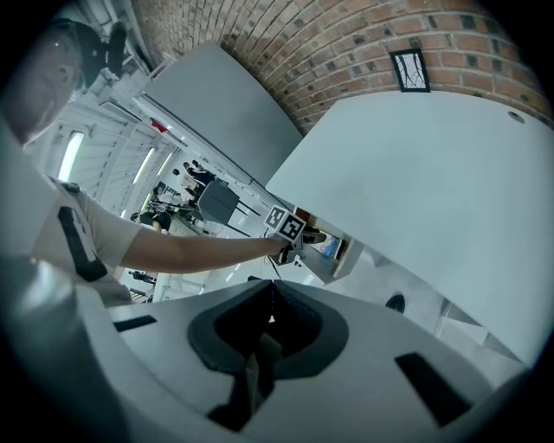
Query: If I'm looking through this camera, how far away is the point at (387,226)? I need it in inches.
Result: 7.2
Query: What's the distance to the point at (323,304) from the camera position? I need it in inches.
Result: 2.6
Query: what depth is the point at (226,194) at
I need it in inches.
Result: 55.6
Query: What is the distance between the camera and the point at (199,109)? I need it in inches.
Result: 20.4
